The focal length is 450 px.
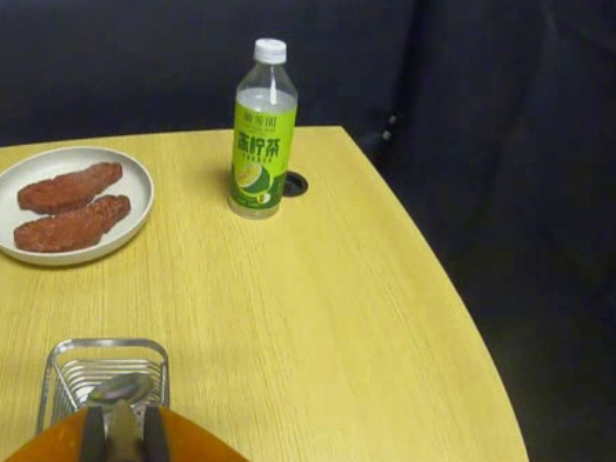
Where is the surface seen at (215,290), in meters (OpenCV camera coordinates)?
(-0.082, 0.061, 0.400)

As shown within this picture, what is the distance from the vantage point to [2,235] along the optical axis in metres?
0.379

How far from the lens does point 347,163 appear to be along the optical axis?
23.56 inches

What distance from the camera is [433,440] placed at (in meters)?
0.324

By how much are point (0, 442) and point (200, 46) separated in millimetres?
641

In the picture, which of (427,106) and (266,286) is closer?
(266,286)

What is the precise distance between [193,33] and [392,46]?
38.4 cm

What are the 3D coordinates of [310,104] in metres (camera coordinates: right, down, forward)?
(0.017, -0.257, 0.793)

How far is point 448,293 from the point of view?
17.84 inches

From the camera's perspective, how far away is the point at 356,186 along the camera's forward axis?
560 mm

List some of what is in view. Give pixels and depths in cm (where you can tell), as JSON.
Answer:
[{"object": "wooden tabletop", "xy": [336, 328], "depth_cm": 39.3}, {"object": "small steel wire basket", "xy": [104, 371]}]

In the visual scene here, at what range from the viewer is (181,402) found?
0.309m

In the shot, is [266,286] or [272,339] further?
[266,286]

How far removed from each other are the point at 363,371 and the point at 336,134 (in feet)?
1.334

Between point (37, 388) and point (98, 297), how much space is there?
0.367 feet

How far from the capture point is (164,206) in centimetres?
47.3

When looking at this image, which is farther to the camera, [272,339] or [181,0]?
[181,0]

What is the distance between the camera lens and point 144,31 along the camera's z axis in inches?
22.37
